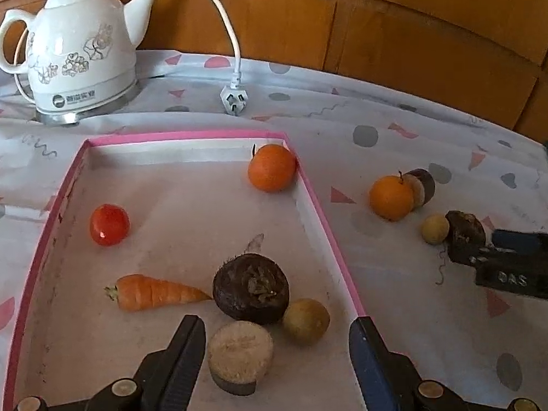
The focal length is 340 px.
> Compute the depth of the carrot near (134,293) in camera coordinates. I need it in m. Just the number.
0.175
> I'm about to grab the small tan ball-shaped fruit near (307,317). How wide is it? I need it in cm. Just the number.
2.4
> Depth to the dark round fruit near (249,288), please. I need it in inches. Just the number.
7.2
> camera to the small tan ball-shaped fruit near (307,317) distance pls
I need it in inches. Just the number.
6.8
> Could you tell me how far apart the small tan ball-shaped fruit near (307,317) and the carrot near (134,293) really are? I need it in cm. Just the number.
9.7
